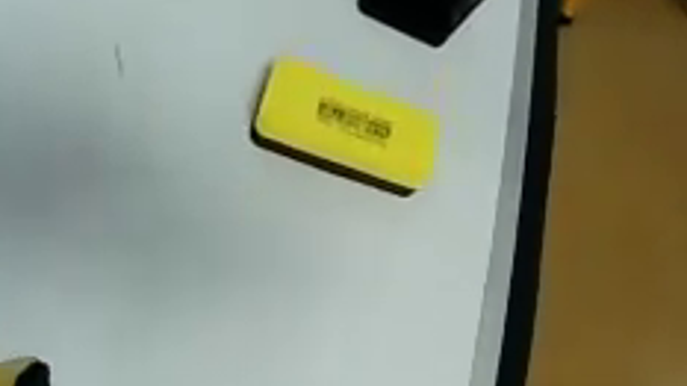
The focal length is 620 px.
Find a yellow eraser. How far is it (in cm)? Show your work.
Pixel: (316, 119)
Opposite edges: (263, 96), (434, 160)
Apparent size = sqrt((434 - 263)^2 + (160 - 96)^2) = 183 px
True size ≈ 10.8 cm
Distance from the camera = focal length * true size / apparent size = 620 * 10.8 / 183 = 36.6 cm
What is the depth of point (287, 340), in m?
0.31
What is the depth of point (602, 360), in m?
1.34
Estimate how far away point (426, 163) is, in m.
0.37
